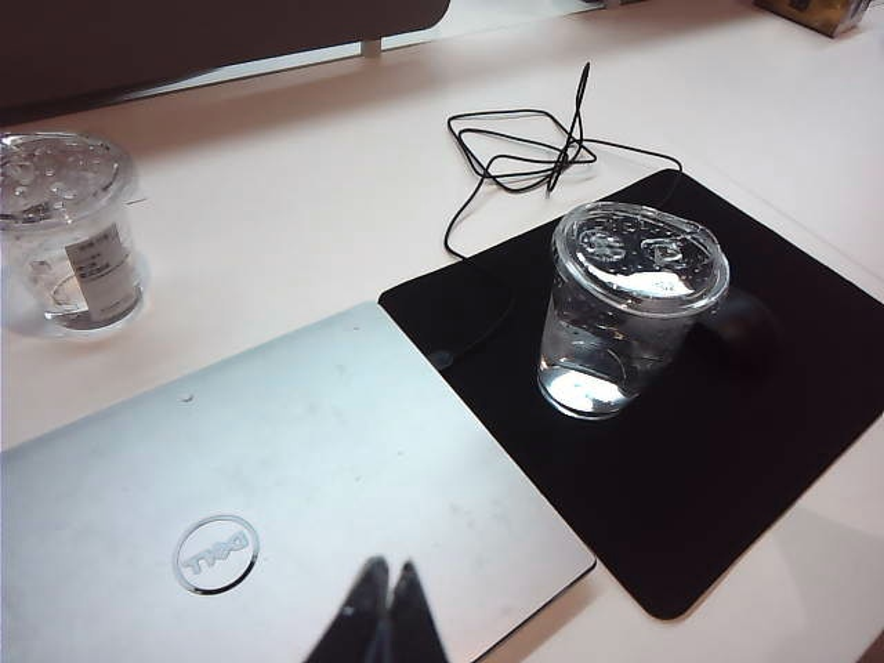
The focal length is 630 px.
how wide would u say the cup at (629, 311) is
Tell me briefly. 8.1 centimeters, roughly.
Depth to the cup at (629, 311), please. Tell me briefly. Estimated at 32.5 centimeters.
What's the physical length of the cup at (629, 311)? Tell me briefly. That's around 13.0 centimeters.
